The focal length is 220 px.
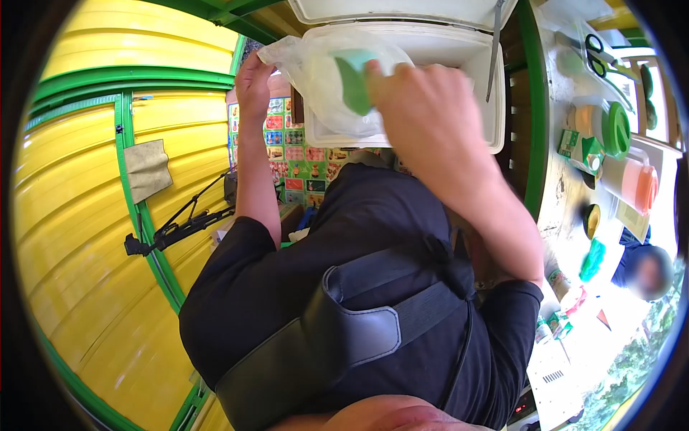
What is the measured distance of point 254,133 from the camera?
320 millimetres

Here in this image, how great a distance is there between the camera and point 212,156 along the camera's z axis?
1468mm

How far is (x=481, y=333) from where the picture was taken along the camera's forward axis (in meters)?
0.18

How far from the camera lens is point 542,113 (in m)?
0.35

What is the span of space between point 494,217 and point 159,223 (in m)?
1.29

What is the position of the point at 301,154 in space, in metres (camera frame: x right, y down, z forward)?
(-0.324, -0.334, 1.318)

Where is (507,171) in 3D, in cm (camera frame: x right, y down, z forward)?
(100.0, -23.7, 117.6)

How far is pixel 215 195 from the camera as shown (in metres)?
0.97

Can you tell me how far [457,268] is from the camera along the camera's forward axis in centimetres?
21.9

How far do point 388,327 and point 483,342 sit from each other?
0.13 metres

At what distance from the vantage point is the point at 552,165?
0.36 m

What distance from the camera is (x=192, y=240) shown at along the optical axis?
36.75 inches

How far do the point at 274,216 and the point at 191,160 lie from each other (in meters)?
1.35

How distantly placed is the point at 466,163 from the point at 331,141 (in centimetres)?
41.4

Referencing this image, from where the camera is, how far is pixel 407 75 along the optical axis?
0.14 m

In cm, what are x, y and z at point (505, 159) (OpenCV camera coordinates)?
(97.1, -31.5, 115.2)
